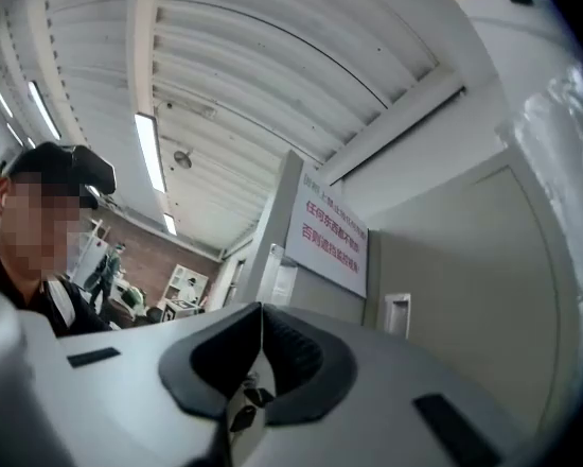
<question>How far away from the viewer does the point at (227,93) sit in feet? Digits only.</question>
<answer>3.1</answer>
<question>What's the spatial distance between the point at (227,93) and the point at (308,151) in feet? Digits only.</question>
<answer>2.8</answer>
<question>Compare the depth of the point at (180,223) and the point at (139,177). Which is farther?</question>
<answer>point at (180,223)</answer>
<question>Between the point at (156,103) and the point at (162,205), which is further from where the shot was taken?</question>
<answer>point at (162,205)</answer>
<question>Tell me the distance between the point at (162,205) and the point at (156,103). I need it in feet. Digits only.</question>
<answer>7.1</answer>
<question>Between the point at (308,151) and the point at (217,184), what's closest to the camera?</question>
<answer>point at (308,151)</answer>
<question>Please estimate how far the point at (180,223) lies from the point at (217,184). I need it in feet. Digits only.</question>
<answer>8.0</answer>
